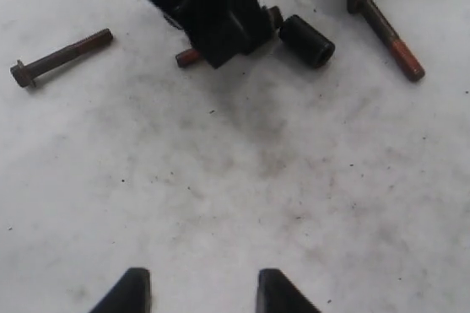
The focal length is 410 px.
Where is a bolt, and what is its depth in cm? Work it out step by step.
Location: (24, 73)
Opposite edges: (14, 77), (109, 43)
Size in the image = √((109 - 14)² + (77 - 43)²) = 101 px
Actual size ≈ 7.0 cm
Distance from the camera = focal length × actual size / size in the image = 410 × 7.0 / 101 = 28.4 cm
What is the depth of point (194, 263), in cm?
23.4
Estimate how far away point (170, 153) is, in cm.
26.1
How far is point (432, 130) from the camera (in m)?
0.24
